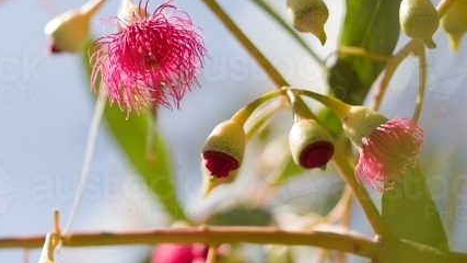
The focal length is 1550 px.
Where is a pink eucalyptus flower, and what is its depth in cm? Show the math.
Location: (149, 58)
Endpoints: (94, 87), (198, 29)
Span in pixels = √((198 − 94)² + (87 − 29)²) = 119 px
Real span ≈ 3.1 cm
Depth = focal length × real span ÷ span in pixels = 1550 × 3.1 ÷ 119 = 40.4 cm
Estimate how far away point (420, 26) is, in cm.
34.0
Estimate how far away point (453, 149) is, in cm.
55.4
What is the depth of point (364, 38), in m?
0.383
